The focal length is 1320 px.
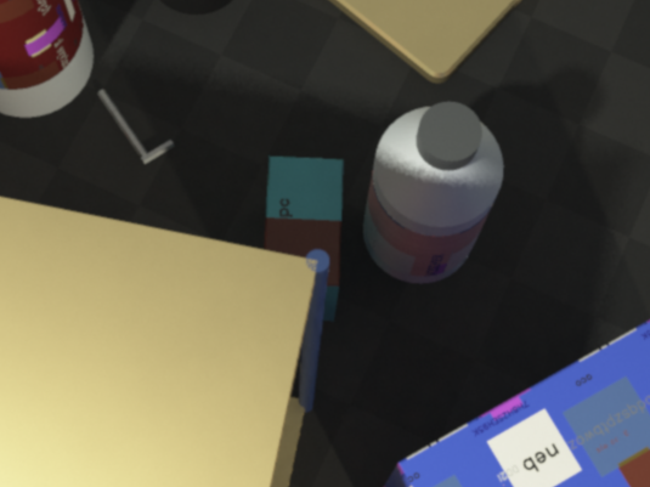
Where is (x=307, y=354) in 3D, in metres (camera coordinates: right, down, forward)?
(-0.008, 0.049, 0.584)

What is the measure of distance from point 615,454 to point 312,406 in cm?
24.2

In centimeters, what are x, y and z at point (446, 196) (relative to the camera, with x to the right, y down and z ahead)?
(5.9, -2.3, 63.8)

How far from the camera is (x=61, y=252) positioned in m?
0.46

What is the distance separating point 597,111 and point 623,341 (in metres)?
0.28

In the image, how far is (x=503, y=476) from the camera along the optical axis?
20.22 inches

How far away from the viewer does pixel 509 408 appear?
20.53 inches

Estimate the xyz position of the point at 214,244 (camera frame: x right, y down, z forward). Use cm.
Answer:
(-3.8, 0.0, 45.7)

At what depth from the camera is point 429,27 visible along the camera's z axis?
2.577 feet

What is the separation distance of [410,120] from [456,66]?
139mm

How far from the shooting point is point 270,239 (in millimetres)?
676

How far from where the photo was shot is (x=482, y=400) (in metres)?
0.73

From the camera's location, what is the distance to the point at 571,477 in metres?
0.51

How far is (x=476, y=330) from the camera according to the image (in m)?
0.74

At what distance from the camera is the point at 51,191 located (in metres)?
0.76
